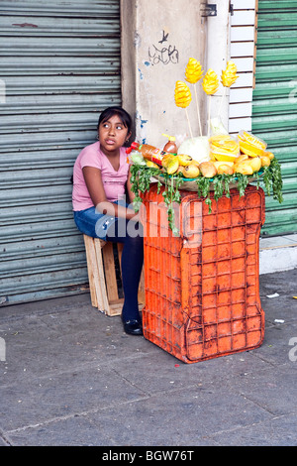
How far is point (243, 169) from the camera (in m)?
4.264
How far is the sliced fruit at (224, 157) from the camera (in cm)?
432.0
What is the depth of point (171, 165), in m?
4.238
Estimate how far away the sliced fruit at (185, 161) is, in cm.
425.4
